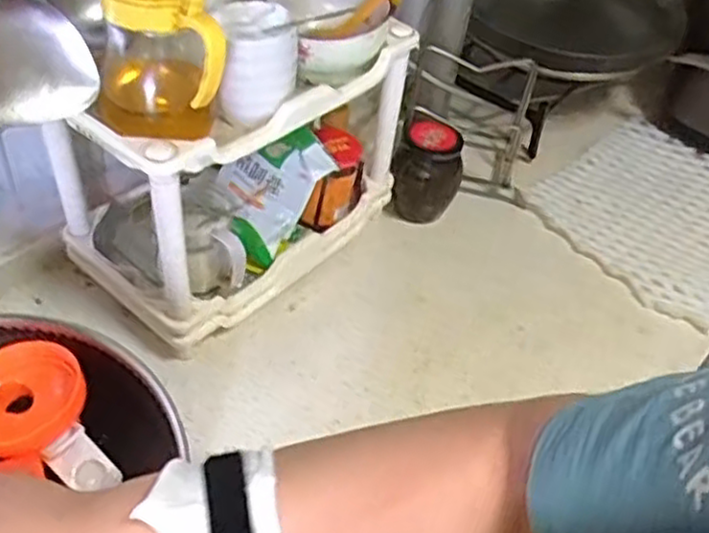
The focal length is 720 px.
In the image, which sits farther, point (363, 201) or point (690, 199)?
point (690, 199)

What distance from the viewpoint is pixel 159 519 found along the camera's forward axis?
34.0 cm

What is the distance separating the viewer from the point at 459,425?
0.37 metres

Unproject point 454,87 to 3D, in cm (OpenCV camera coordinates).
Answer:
(14.1, -25.2, 102.0)

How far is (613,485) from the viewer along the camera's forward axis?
292 millimetres

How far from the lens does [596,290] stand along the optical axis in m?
0.87

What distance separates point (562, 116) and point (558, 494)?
887 millimetres

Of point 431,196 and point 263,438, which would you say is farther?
point 431,196

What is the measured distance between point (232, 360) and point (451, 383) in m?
0.23

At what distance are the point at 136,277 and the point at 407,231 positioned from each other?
1.107 ft

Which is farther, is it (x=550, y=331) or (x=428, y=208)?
(x=428, y=208)

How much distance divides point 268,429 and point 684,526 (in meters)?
0.48

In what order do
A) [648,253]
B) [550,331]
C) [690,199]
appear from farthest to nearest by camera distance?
[690,199], [648,253], [550,331]

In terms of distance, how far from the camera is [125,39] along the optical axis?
0.56 metres

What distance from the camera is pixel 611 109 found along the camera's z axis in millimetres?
1130

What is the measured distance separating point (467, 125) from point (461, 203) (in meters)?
0.19

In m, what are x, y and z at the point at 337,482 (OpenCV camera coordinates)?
(-0.008, 0.105, 0.352)

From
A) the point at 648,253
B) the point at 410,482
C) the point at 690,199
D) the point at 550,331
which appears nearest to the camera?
the point at 410,482

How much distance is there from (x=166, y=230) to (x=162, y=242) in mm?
16

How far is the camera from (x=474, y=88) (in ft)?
3.37

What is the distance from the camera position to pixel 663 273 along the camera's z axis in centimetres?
88.0

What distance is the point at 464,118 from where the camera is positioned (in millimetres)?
1087

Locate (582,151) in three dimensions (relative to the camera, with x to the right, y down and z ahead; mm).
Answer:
(327, -165, 1038)
